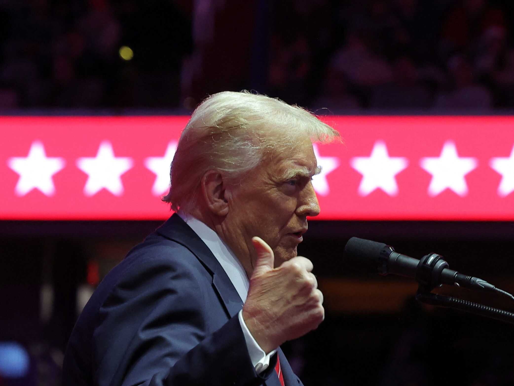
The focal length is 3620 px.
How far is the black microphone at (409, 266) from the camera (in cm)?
531.0
